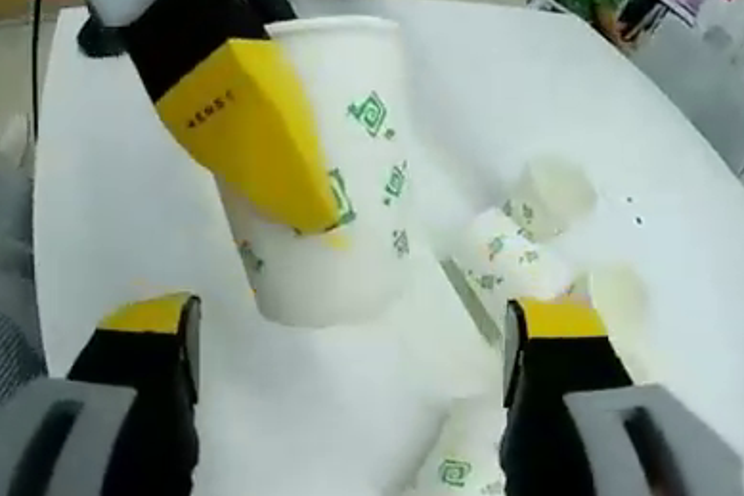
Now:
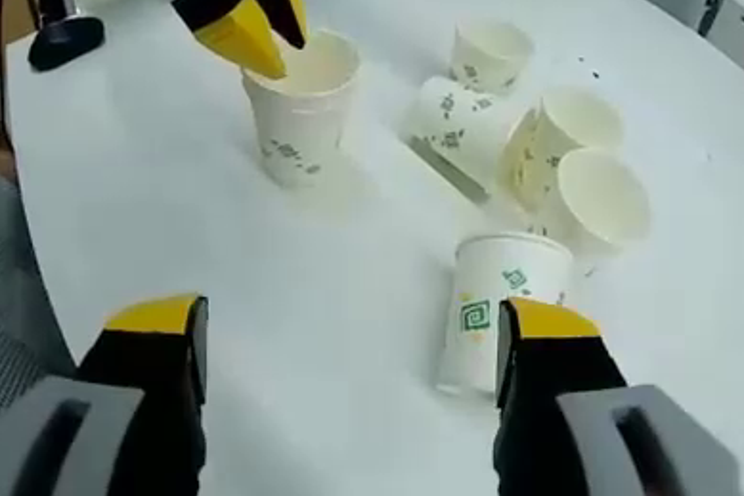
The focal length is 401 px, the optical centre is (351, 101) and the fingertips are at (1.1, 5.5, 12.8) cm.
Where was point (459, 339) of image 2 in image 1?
[433, 490]
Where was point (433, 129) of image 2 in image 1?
[473, 264]
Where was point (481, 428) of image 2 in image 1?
out of view
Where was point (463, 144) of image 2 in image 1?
[497, 290]
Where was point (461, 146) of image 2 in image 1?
[495, 291]
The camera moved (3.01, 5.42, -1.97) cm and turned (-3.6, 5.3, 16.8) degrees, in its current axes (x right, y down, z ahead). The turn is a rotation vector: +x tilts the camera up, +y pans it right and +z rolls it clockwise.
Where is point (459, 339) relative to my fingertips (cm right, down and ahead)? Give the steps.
Same point in image 1: (433, 490)
Lens distortion: too large to triangulate
Depth by eye ≈ 16.6 cm
Right of the camera ≈ 5.3 cm
Down from the camera ≈ 11.7 cm
From the fingertips = (right, down, depth) − fingertips = (5.3, 11.7, 16.6) − (1.1, 5.5, 12.8) = (4.2, 6.2, 3.8) cm
Between the fingers? no
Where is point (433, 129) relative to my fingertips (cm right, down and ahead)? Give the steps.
Same point in image 1: (473, 264)
Lens distortion: too large to triangulate
Depth by eye ≈ 29.8 cm
Right of the camera = (x − centre x) × depth / focal length = (433 − 351) × 29.8 / 401 = 6.1 cm
Down from the camera = (y − centre y) × depth / focal length = (129 − 101) × 29.8 / 401 = 2.1 cm
From the fingertips = (right, down, depth) − fingertips = (6.1, 2.1, 29.8) − (1.1, 5.5, 12.8) = (5.0, -3.4, 17.0) cm
Between the fingers? no
